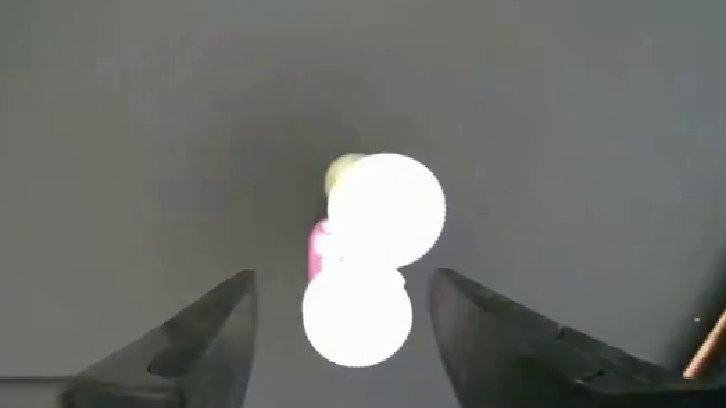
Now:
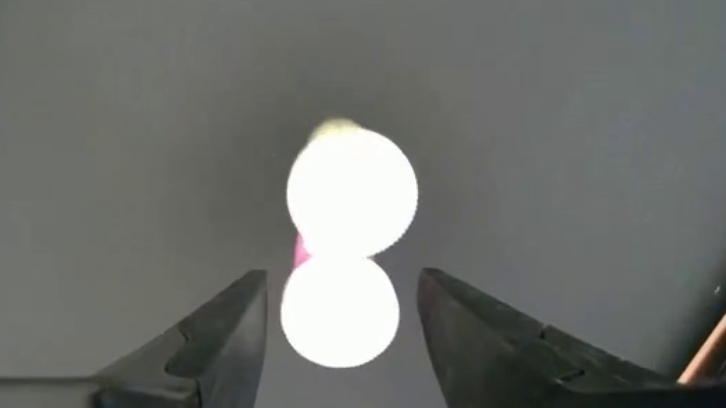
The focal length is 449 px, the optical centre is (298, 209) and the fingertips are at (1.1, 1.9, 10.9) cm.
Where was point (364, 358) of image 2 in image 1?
[377, 358]
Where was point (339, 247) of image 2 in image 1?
[368, 256]
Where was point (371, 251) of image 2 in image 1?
[400, 264]
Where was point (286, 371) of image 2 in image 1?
[299, 370]
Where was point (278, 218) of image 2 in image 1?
[291, 230]
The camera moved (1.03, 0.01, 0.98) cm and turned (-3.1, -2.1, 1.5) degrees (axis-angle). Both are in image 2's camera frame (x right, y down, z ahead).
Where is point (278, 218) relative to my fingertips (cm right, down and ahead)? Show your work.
Same point in image 1: (291, 230)
Lens distortion: small
Without the rotation = (291, 230) rotated by (3.1, 2.1, -1.5) degrees = (308, 206)
Parallax in x = 308 - 278 = 30 px
Pixels from centre = 308 - 298 = 10 px
Depth = (focal length · move right - pixels from centre · move ahead) / parallax = (449 · 1.03 - 10 · 0.98) / 30 = (462.47 - 9.8) / 30 = 452.67 / 30 = 15.1 cm
Right of the camera = (x - centre x) · depth / focal length = (278 - 298) · 15.1 / 449 = -0.7 cm
Down from the camera = (y - centre y) · depth / focal length = (218 - 209) · 15.1 / 449 = 0.3 cm
From the fingertips = (right, down, depth) - fingertips = (-0.7, 0.3, 15.1) - (1.1, 1.9, 10.9) = (-1.8, -1.6, 4.2) cm
Between the fingers? no
